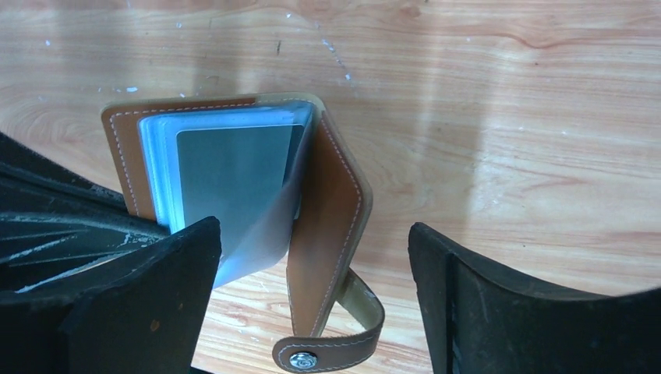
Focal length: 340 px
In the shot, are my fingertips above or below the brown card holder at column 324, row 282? Above
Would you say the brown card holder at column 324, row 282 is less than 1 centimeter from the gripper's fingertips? No
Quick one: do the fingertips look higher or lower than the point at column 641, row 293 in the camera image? Higher
